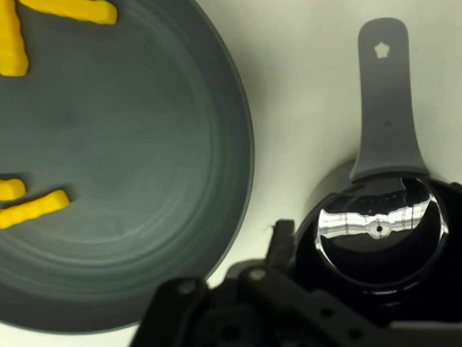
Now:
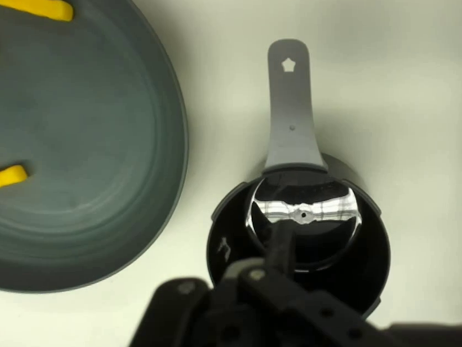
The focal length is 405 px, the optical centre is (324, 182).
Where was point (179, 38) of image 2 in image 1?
[235, 36]
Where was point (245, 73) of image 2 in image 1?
[309, 71]
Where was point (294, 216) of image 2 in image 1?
[368, 229]
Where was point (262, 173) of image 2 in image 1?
[351, 182]
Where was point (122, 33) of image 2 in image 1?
[172, 34]
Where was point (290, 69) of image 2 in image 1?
[384, 55]
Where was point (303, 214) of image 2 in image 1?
[379, 226]
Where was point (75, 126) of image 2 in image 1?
[121, 142]
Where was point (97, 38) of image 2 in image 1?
[144, 42]
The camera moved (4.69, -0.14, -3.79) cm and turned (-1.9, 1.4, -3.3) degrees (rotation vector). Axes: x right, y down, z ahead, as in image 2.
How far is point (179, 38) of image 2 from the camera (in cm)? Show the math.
In image 1: (235, 36)
Lens distortion: small
Corrected for the turn = (235, 36) rotated by (1.9, -1.4, 3.3) degrees = (232, 14)
Parallax in x = 232 - 179 = 53 px
Pixels from centre = 232 - 324 = -92 px
Depth = (focal length · move right - pixels from centre · move ahead) / parallax = (405 · 4.69 - (-92) · (-3.79)) / 53 = (1899.45 - 348.68) / 53 = 1550.77 / 53 = 29.3 cm
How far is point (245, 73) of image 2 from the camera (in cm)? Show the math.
In image 1: (309, 71)
Lens distortion: small
Corrected for the turn = (309, 71) rotated by (1.9, -1.4, 3.3) degrees = (306, 55)
Parallax in x = 306 - 245 = 61 px
Pixels from centre = 306 - 324 = -18 px
Depth = (focal length · move right - pixels from centre · move ahead) / parallax = (405 · 4.69 - (-18) · (-3.79)) / 61 = (1899.45 - 68.22) / 61 = 1831.23 / 61 = 30.0 cm
